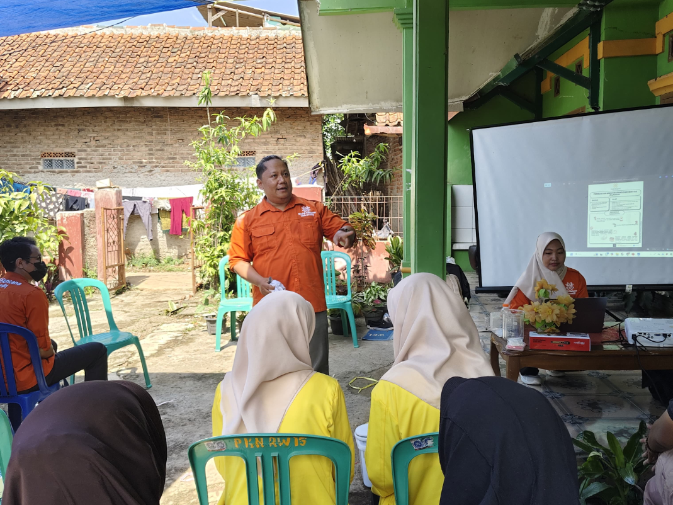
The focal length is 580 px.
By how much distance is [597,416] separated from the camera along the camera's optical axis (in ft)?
12.0

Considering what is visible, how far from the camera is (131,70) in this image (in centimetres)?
1146

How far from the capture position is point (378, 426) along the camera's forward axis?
202cm

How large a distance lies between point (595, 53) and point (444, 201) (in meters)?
3.36

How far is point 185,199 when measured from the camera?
1122cm

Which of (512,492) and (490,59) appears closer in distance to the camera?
(512,492)

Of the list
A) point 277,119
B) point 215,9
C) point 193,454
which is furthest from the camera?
point 215,9

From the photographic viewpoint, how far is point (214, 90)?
35.0 ft

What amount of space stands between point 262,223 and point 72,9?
1.80 m

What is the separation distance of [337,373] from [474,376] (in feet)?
9.90

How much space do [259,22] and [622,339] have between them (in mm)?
16370

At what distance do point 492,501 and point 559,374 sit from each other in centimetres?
347

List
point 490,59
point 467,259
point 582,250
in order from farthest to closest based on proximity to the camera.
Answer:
point 467,259
point 490,59
point 582,250

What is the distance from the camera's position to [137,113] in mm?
11170

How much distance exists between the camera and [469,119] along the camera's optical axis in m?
9.37

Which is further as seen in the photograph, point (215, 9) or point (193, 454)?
point (215, 9)

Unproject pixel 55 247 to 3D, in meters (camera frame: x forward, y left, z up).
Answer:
(7.88, 3.76, 0.06)

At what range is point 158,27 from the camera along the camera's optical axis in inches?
527

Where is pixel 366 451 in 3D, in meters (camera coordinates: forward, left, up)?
(2.03, -0.11, -0.70)

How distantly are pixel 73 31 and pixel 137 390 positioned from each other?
13671mm

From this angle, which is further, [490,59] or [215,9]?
[215,9]

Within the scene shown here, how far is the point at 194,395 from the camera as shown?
4625mm

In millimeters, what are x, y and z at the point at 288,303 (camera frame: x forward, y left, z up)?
(2183, 178, -192)
